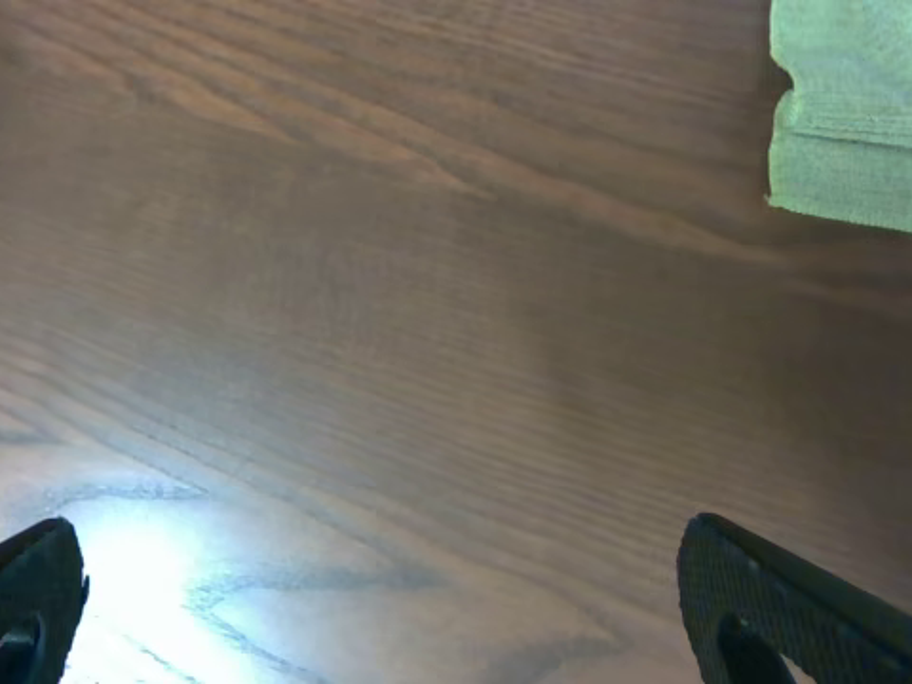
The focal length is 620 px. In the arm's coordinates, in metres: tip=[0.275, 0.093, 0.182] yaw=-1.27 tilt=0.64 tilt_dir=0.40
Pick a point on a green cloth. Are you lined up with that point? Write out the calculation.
Green cloth: pixel (876, 152)
Where the gripper would land if lowered vertically: (401, 500)
Gap right in the picture ≈ 0.221 m
Gap up in the picture ≈ 0.160 m
Picture right, in the arm's axes = (cos(yaw), sin(yaw)) = (cos(-1.27), sin(-1.27)) = (0.296, -0.955)
Picture up, in the arm's axes = (-sin(yaw), cos(yaw)) = (0.955, 0.296)
Move = gap right · picture right + gap up · picture up = 0.221 · (0.296, -0.955) + 0.160 · (0.955, 0.296) = (0.218, -0.164) m
Goal = tip + move = (0.275, 0.093) + (0.218, -0.164) = (0.493, -0.071) m
Distance to move = √(0.218² + (-0.164)²) = 0.273 m
Lined up (within 0.02 m)? 0.273 ≥ 0.02, so no
